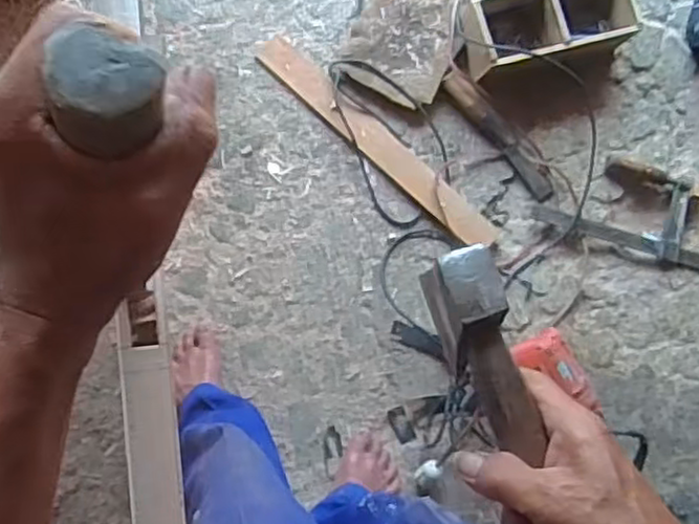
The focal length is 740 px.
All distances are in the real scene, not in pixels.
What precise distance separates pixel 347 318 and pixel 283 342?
0.118 m

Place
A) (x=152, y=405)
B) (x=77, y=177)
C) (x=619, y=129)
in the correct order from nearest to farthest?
(x=77, y=177) < (x=152, y=405) < (x=619, y=129)

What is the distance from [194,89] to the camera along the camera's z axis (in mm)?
277

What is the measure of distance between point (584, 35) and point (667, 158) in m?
0.299

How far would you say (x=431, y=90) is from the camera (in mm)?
1307

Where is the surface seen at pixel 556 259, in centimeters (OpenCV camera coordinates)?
(37.2, -0.5, 134.5)

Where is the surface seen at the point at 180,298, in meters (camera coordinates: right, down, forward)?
(-0.283, 0.060, 1.228)

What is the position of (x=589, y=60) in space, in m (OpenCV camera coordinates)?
(0.418, -0.353, 1.308)

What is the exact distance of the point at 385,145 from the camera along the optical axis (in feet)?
4.269

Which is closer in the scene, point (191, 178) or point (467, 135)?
point (191, 178)

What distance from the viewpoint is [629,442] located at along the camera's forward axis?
117.2 centimetres

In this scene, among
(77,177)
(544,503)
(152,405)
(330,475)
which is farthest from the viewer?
(330,475)

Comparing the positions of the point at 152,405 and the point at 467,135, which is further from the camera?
the point at 467,135

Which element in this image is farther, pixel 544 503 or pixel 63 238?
pixel 544 503

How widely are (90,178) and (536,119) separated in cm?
120.3

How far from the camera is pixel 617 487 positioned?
1.258 ft

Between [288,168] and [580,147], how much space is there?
52.6cm

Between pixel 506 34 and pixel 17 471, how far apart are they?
4.026 feet

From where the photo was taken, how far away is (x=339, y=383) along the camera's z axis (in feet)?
4.166

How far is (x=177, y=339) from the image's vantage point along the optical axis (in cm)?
121.2

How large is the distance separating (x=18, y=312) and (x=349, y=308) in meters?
1.012

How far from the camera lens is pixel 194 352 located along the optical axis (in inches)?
47.51

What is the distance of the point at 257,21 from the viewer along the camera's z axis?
1.299 metres
